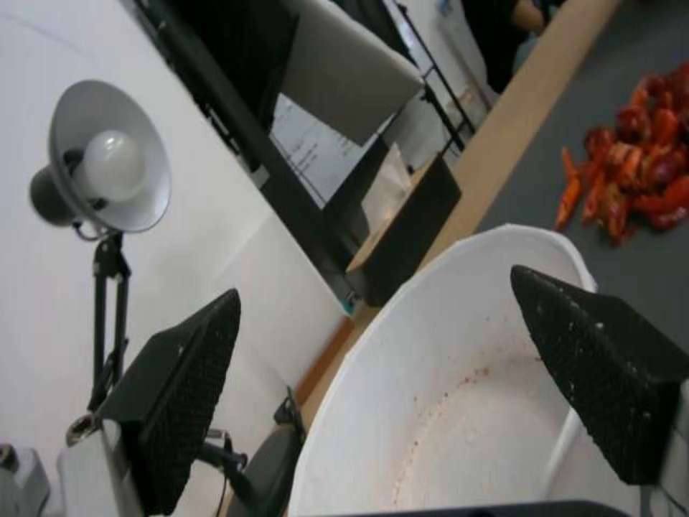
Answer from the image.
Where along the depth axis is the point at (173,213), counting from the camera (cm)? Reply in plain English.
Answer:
It's 66.4 centimetres away.
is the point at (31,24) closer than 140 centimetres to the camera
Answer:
yes
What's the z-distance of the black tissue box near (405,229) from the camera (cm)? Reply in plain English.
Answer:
The black tissue box near (405,229) sits about 60.9 centimetres away.
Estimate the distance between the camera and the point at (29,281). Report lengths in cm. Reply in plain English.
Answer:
Estimated at 62.2 centimetres.
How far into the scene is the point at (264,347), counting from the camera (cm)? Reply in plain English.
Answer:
Approximately 71.0 centimetres.
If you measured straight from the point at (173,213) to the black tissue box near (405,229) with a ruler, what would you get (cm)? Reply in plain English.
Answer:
Close to 43.7 centimetres.
